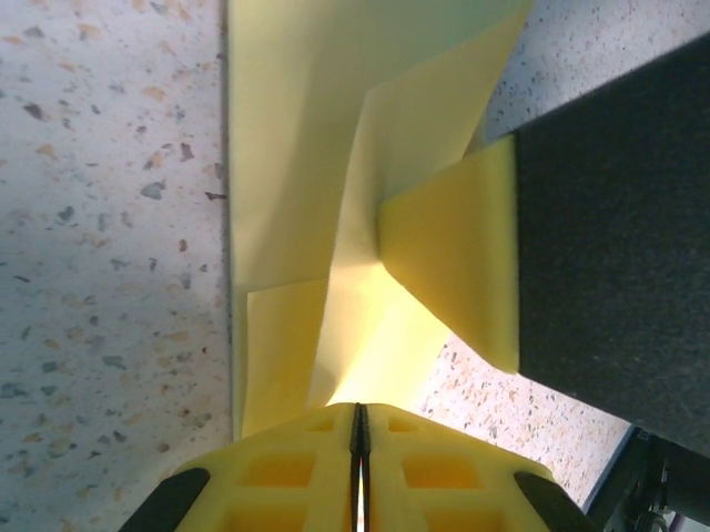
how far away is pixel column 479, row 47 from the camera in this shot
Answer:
136 mm
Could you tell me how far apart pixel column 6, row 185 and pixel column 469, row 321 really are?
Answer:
77 mm
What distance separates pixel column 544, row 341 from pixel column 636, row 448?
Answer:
280 mm
